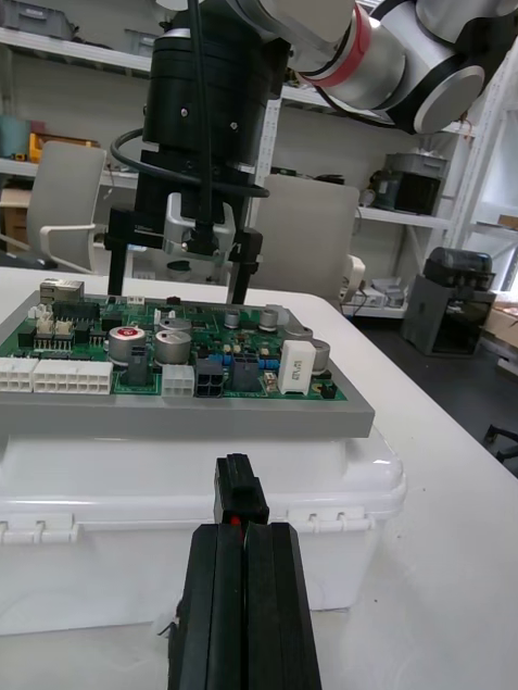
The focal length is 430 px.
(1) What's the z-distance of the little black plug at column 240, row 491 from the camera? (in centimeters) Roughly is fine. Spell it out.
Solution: twelve centimetres
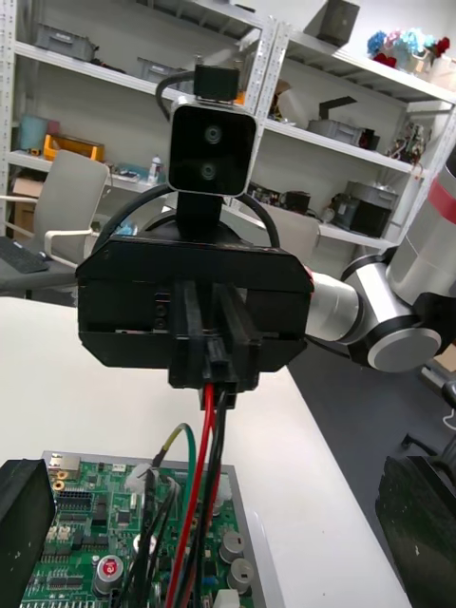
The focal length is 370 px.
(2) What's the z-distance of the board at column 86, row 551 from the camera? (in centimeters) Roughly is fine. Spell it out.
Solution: twenty-eight centimetres
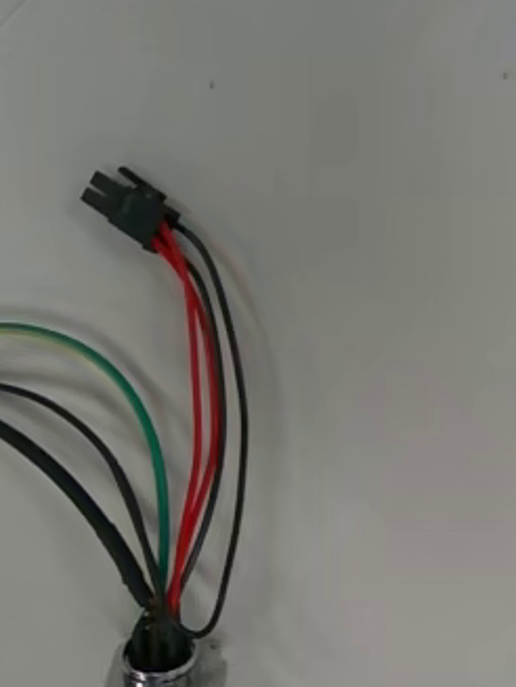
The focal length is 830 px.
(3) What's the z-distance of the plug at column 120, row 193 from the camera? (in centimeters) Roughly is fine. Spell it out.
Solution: twenty-five centimetres
